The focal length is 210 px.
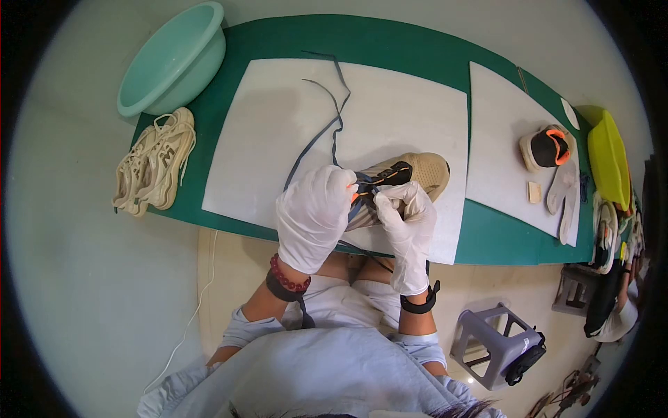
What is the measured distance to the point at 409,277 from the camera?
26.8 cm

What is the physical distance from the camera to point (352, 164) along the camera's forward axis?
1.208 ft

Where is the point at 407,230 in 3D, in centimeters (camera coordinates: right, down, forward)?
(9.3, 2.8, 25.7)

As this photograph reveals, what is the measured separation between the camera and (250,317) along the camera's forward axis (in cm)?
30.0

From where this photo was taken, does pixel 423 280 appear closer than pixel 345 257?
Yes

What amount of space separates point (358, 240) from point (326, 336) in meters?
0.168

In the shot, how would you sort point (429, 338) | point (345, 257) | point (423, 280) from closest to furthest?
point (423, 280)
point (429, 338)
point (345, 257)

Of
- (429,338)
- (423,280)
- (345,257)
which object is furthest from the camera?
(345,257)

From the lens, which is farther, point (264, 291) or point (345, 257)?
point (345, 257)

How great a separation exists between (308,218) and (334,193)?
0.039 m

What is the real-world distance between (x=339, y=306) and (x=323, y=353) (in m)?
0.239

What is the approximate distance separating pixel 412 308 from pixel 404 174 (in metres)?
0.204

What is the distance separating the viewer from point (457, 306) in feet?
3.238

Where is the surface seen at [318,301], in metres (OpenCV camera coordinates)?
(-0.034, 0.227, 0.482)

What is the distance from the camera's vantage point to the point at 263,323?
0.291 m

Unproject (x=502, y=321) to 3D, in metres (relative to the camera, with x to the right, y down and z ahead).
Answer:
(1.098, 0.734, 0.906)

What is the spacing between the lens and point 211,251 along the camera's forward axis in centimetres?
109.8

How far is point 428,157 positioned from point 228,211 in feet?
1.209

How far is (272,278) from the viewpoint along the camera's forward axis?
0.283 meters

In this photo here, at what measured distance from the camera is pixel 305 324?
39.0 centimetres

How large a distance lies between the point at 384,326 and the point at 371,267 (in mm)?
175

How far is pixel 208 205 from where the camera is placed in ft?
1.264
